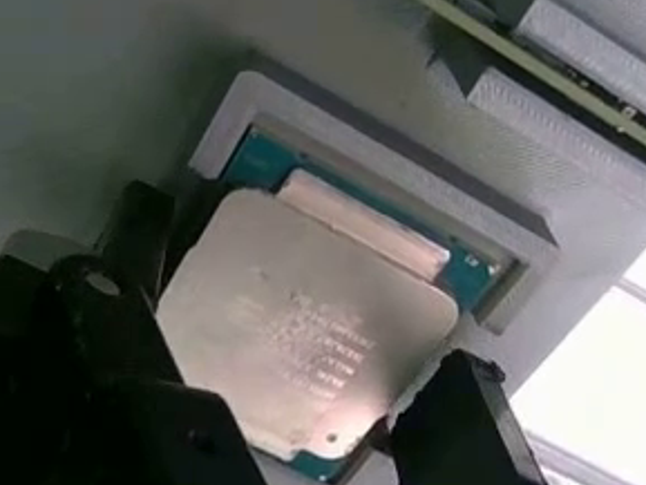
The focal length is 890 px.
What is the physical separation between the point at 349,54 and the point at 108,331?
0.062 m

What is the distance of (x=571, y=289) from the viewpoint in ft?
0.515

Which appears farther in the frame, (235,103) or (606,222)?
(606,222)

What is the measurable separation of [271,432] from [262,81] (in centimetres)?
6.1

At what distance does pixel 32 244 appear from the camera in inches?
4.75

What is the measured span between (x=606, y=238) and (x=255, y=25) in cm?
6.7

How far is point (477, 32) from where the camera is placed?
109 millimetres

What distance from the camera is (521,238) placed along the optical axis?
141 millimetres

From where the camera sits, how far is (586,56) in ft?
0.383

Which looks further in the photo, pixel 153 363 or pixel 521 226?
pixel 521 226

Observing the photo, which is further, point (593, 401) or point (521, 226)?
point (593, 401)

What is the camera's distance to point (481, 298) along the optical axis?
0.147 metres

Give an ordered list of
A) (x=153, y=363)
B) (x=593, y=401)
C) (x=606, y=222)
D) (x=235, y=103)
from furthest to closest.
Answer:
(x=593, y=401), (x=606, y=222), (x=235, y=103), (x=153, y=363)

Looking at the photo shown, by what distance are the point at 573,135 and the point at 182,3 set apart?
60 millimetres

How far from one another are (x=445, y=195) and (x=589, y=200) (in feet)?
0.088

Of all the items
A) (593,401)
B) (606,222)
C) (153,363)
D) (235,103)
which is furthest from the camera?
(593,401)

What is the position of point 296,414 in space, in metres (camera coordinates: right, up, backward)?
(-0.005, -0.030, -0.151)

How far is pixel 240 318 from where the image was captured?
0.467ft

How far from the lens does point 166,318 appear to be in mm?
142

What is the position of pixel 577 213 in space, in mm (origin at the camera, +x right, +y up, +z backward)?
(41, 4, -151)

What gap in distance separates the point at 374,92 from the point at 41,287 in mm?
61

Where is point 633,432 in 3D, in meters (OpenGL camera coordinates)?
(0.062, -0.039, -0.181)

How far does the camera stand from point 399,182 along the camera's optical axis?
0.137 metres
